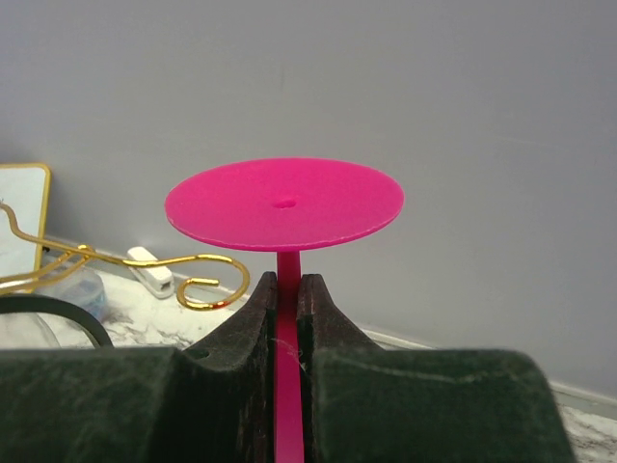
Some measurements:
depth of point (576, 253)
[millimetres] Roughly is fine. 399 millimetres.
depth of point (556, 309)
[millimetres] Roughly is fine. 442 millimetres.
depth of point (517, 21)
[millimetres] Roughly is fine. 308 millimetres.
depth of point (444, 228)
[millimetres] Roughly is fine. 431 millimetres.
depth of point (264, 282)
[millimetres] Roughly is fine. 131 millimetres.
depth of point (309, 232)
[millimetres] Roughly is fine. 104 millimetres.
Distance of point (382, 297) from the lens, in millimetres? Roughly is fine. 514 millimetres.
